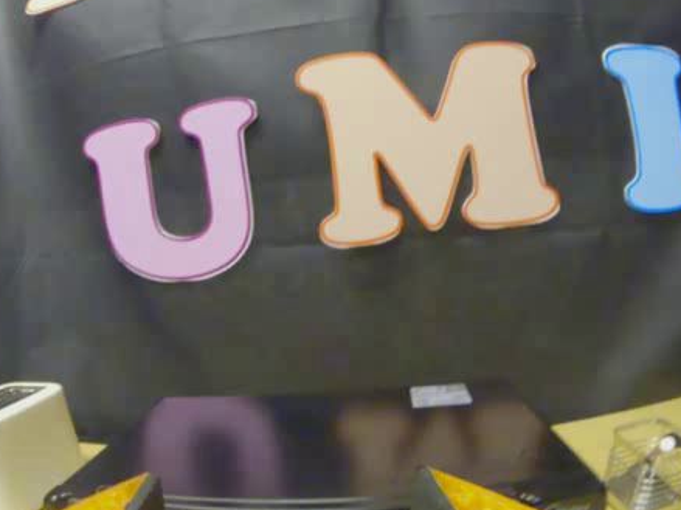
Depth comparison of the point at (x=28, y=447) and the point at (x=585, y=365): the farther is the point at (x=585, y=365).
The point at (x=283, y=163) is at a depth of seventy centimetres.
The distance between the camera and the point at (x=655, y=492) comes out to thirty-eight centimetres.
From the point at (x=283, y=163) to the point at (x=585, y=365) it is fifty-six centimetres.
The distance between the lens and the point at (x=641, y=351) is sixty-eight centimetres.
Looking through the camera, the point at (x=123, y=161) is about seventy-three centimetres away.
